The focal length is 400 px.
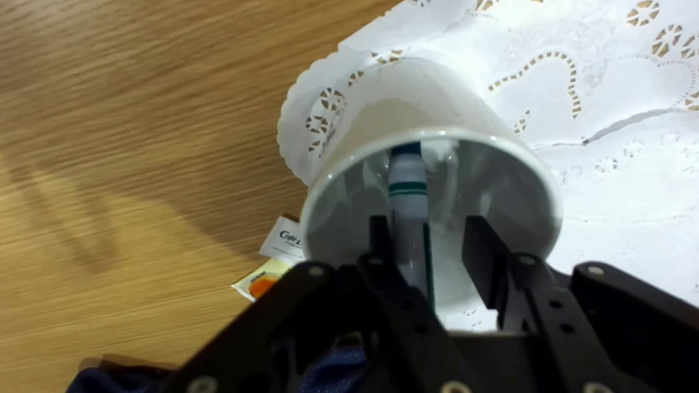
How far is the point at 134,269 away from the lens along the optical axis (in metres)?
0.29

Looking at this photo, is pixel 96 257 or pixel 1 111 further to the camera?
pixel 96 257

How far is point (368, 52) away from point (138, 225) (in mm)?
189

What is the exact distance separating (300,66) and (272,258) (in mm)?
142

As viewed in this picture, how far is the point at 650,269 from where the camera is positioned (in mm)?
294

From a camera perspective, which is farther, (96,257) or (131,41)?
(96,257)

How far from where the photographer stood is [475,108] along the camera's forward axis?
0.15 m

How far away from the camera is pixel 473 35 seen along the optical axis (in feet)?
0.62

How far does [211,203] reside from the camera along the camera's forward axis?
25.4cm

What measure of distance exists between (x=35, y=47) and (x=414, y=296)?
0.21 m

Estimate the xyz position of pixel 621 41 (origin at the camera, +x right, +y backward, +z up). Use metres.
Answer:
(0.130, -0.194, 0.076)

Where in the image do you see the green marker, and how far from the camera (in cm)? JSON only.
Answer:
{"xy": [409, 204], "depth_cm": 16.8}

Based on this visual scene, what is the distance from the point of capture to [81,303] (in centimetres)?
31.9

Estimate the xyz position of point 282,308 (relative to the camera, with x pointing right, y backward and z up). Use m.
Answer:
(-0.018, -0.102, -0.028)

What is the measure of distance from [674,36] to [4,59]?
1.065 ft

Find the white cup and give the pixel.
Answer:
[499,186]

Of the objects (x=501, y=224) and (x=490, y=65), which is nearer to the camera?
(x=501, y=224)

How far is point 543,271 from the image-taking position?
12.1 centimetres

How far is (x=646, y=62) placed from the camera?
201mm
